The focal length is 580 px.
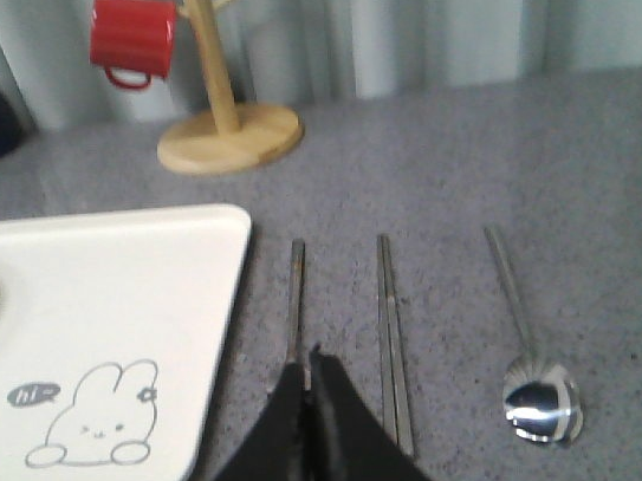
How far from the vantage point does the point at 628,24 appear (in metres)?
0.616

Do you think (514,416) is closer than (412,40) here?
Yes

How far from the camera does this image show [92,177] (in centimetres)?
56.6

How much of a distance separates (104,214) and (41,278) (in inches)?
2.84

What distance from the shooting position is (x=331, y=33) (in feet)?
2.074

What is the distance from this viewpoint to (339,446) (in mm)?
81

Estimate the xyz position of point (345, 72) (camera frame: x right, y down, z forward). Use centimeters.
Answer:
(2.8, -18.7, 65.4)

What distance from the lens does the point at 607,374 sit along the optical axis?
31.0 cm

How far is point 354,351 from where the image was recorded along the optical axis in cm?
34.2

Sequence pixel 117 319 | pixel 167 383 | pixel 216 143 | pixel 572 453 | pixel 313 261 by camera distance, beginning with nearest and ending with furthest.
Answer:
pixel 572 453
pixel 167 383
pixel 117 319
pixel 313 261
pixel 216 143

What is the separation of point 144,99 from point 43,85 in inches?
4.60

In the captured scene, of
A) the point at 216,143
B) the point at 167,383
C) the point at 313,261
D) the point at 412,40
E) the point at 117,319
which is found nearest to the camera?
the point at 167,383

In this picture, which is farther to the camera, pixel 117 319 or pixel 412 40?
pixel 412 40

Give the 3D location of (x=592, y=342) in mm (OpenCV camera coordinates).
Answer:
(150, 56, 328)

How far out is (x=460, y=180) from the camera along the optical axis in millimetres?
483

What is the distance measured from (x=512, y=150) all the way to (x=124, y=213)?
1.092ft

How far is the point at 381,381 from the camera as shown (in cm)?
32.1

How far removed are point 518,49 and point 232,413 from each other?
0.500 metres

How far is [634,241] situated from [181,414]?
0.307 m

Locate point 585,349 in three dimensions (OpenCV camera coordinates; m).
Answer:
(0.144, 0.059, 0.325)

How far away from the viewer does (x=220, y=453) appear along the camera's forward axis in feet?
0.973

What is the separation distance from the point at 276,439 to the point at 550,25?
651 millimetres
